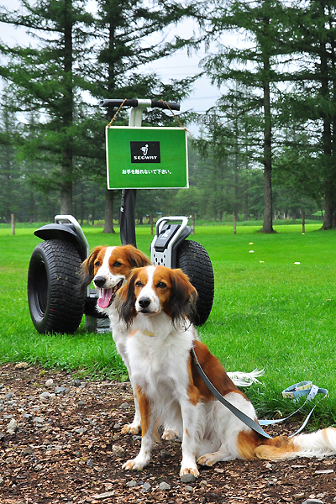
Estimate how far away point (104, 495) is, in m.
2.275
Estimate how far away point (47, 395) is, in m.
3.578
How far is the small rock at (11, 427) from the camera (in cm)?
299.6
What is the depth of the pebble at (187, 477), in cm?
238.9
